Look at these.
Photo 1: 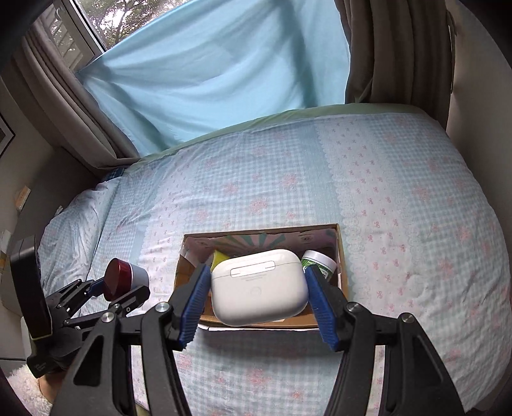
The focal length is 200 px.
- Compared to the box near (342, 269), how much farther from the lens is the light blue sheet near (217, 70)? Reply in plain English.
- The depth of the light blue sheet near (217, 70) minus the depth of the box near (342, 269) comes out to 0.397m.
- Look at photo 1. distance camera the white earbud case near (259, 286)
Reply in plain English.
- The camera depth at the white earbud case near (259, 286) is 0.096m.
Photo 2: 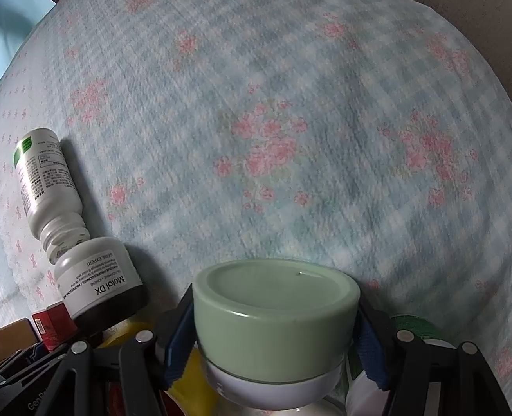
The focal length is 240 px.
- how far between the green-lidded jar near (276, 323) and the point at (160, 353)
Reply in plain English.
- The estimated distance from the point at (160, 353) to the green-lidded jar near (276, 323) is 0.041m.
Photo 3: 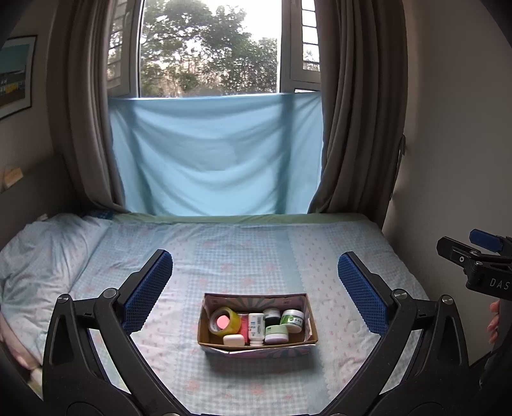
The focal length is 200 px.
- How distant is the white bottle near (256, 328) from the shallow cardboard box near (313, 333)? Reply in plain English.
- distance from the shallow cardboard box near (313, 333) to the white bottle near (256, 328) is roughly 0.158m
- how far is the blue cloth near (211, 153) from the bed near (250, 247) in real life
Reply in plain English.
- Measured point to point, the bed near (250, 247) and the blue cloth near (211, 153) are 0.560m apart.
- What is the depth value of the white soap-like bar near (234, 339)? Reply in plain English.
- Along the camera's viewing axis, the white soap-like bar near (234, 339) is 0.422m out.
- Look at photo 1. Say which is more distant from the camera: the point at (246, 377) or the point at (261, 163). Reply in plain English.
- Of the point at (246, 377) and the point at (261, 163), the more remote from the camera is the point at (261, 163).
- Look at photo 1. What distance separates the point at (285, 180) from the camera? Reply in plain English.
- From where the picture was taken, the point at (285, 180) is about 0.505m away.
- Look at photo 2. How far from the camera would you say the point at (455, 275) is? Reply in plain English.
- Seen from the camera, the point at (455, 275) lies at a depth of 0.093m.
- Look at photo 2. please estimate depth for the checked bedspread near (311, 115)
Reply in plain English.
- The checked bedspread near (311, 115) appears at a camera distance of 0.107m.
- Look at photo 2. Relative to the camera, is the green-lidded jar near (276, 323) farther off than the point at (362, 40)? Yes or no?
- no
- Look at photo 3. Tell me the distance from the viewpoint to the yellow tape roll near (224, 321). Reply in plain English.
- By my estimate, the yellow tape roll near (224, 321) is 0.478m from the camera.
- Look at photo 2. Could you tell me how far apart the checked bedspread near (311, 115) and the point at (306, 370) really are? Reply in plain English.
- The straight-line distance between the checked bedspread near (311, 115) and the point at (306, 370) is 0.108m.
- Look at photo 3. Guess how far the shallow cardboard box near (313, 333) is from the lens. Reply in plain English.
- From the lens, the shallow cardboard box near (313, 333) is about 0.418m away.
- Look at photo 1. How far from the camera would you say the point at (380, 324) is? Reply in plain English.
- Seen from the camera, the point at (380, 324) lies at a depth of 0.060m.
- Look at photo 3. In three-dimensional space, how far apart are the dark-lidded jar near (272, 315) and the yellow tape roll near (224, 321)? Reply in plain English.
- The 3D distance between the dark-lidded jar near (272, 315) and the yellow tape roll near (224, 321) comes to 0.141m.
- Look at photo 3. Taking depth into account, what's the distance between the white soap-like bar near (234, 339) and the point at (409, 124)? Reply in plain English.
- Between the white soap-like bar near (234, 339) and the point at (409, 124), the distance is 1.217m.
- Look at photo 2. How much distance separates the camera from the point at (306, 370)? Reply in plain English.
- In camera coordinates, the point at (306, 370) has a depth of 0.066m.
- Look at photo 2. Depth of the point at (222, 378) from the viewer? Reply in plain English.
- Along the camera's viewing axis, the point at (222, 378) is 0.073m out.
